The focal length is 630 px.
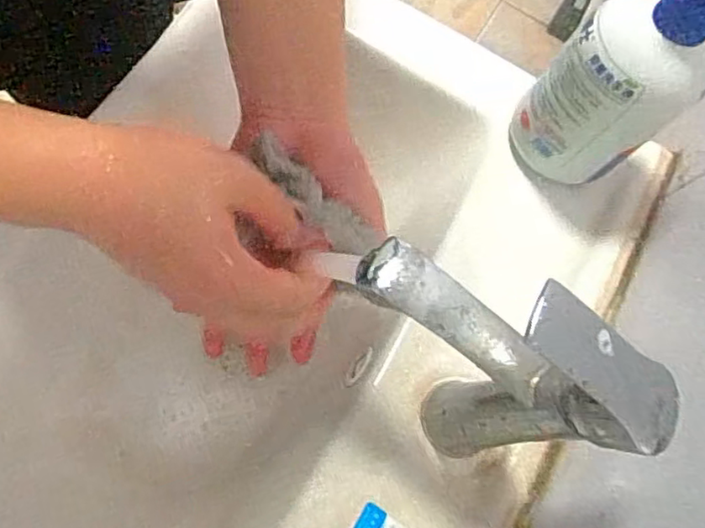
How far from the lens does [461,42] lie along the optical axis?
0.49 metres

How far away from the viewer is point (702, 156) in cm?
45.6

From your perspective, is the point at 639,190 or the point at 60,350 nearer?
the point at 60,350

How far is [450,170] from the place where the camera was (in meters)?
0.46

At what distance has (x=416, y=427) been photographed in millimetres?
379

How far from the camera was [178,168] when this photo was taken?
0.916 feet

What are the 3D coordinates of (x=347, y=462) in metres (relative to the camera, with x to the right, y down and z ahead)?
(-0.004, 0.110, 0.360)

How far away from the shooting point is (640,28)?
0.35 m

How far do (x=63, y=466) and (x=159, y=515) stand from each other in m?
0.07

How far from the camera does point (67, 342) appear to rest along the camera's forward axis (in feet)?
1.36

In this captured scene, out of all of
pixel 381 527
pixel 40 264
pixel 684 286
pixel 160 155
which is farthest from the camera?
pixel 684 286

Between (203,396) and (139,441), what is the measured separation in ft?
0.18

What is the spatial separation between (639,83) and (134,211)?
0.898 ft

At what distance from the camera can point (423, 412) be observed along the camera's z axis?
0.38 metres

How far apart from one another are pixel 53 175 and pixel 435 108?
28.6 centimetres

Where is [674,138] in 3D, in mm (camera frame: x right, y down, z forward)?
(232, -92, 486)

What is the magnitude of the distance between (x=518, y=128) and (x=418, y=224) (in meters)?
0.10

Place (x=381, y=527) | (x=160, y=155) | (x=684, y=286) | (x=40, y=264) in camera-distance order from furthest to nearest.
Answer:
(x=684, y=286) → (x=40, y=264) → (x=381, y=527) → (x=160, y=155)

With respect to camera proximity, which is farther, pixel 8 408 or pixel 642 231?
pixel 642 231

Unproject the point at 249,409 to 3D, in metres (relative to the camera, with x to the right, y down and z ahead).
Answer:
(-0.077, 0.106, 0.464)

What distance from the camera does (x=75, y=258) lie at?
425 mm

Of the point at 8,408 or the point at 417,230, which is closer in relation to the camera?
the point at 8,408

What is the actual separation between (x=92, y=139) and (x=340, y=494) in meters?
0.23
